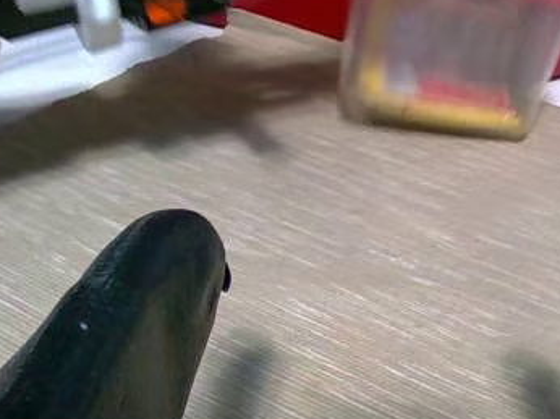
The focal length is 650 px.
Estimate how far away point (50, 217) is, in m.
0.210
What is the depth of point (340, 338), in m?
0.176
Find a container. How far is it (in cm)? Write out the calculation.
Pixel: (462, 23)
Endpoints: (351, 17), (559, 52)
Apparent span = √((559 − 351)² + (52 − 17)²) = 211 px
Physical span ≈ 8.7 cm
Distance from the camera = focal length × physical span ÷ apparent span = 650 × 8.7 ÷ 211 = 26.8 cm
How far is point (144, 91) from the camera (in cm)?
29.5
